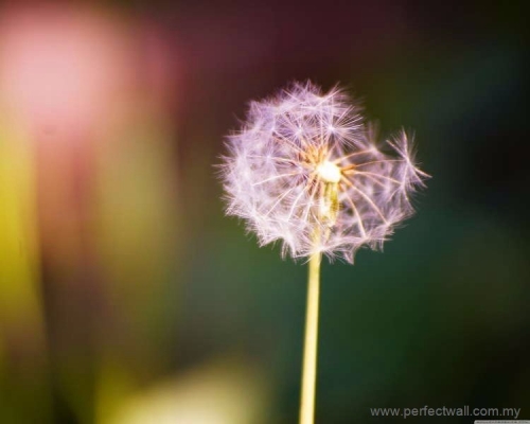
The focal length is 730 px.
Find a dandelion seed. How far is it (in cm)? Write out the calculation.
Location: (317, 175)
Endpoints: (228, 143), (412, 209)
Apparent size = sqrt((412 - 228)**2 + (209 - 143)**2) = 195 px
True size ~ 4.2 cm
Distance = focal length * true size / apparent size = 730 * 4.2 / 195 = 15.7 cm
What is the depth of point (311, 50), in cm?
16.1
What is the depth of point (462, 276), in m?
0.162
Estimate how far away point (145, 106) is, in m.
0.162
